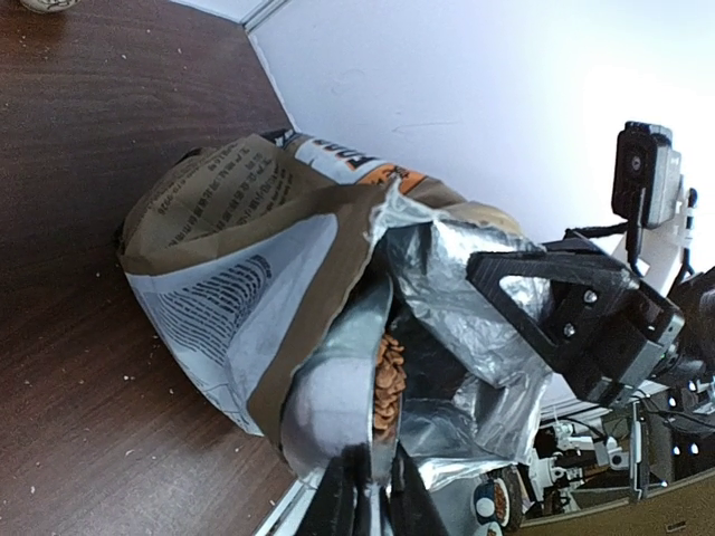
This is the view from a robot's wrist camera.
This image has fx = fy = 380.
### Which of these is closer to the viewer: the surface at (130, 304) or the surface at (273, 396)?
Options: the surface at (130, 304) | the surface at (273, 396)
the surface at (273, 396)

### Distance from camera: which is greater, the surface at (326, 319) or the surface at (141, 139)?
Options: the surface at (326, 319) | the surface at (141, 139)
the surface at (141, 139)

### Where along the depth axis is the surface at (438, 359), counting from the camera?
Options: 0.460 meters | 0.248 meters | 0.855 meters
0.248 meters

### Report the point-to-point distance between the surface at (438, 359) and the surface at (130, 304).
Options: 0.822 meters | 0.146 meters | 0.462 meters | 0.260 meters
0.260 meters

